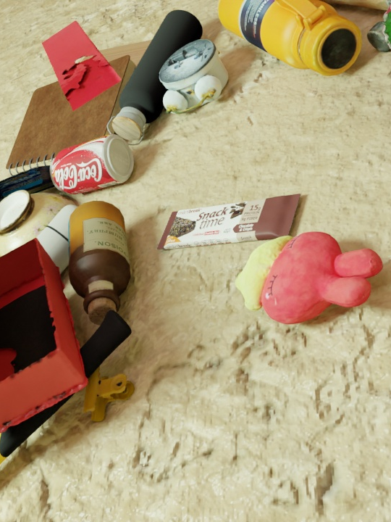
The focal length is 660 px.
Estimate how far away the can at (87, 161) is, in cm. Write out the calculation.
Endpoints: (50, 176), (133, 154)
Actual size ≈ 11.4 cm
Size in the image = sqrt((133 - 50)^2 + (176 - 154)^2) = 86 px
Distance from the camera = focal length * actual size / size in the image = 660 * 11.4 / 86 = 87.5 cm
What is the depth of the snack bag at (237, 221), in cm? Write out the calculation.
Endpoints: (162, 233), (294, 214)
Actual size ≈ 14.1 cm
Size in the image = sqrt((294 - 162)^2 + (233 - 214)^2) = 133 px
Distance from the camera = focal length * actual size / size in the image = 660 * 14.1 / 133 = 70.0 cm
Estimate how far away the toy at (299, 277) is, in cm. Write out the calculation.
Endpoints: (242, 297), (379, 256)
Actual size ≈ 12.2 cm
Size in the image = sqrt((379 - 242)^2 + (297 - 256)^2) = 143 px
Distance from the camera = focal length * actual size / size in the image = 660 * 12.2 / 143 = 56.3 cm
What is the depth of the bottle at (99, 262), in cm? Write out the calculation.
Endpoints: (86, 202), (100, 324)
Actual size ≈ 13.6 cm
Size in the image = sqrt((100 - 86)^2 + (324 - 202)^2) = 123 px
Distance from the camera = focal length * actual size / size in the image = 660 * 13.6 / 123 = 73.0 cm
